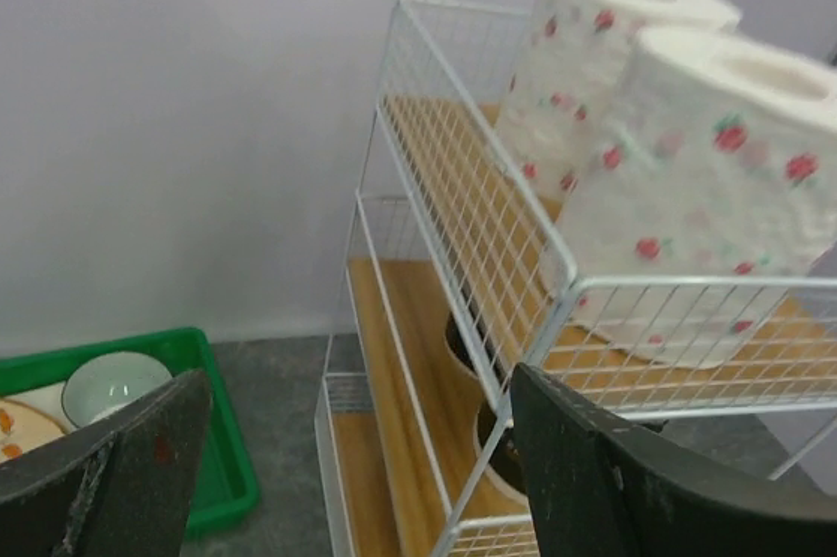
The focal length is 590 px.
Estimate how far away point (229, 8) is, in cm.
52.9
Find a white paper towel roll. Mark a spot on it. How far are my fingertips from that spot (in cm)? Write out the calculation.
Where the fingertips would meet: pixel (359, 381), depth ~ 14.9 cm
White paper towel roll: pixel (708, 177), depth ~ 20.0 cm
Forward = object depth - fingertip depth = 20.0 - 14.9 = 5.1 cm
Right of the fingertips ~ 11.9 cm
Down from the fingertips ~ -6.3 cm
Distance = sqrt(forward**2 + right**2 + down**2) = sqrt(5.1**2 + 11.9**2 + (-6.3)**2) = 14.4 cm
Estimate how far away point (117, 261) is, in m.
0.676
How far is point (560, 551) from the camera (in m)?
0.110
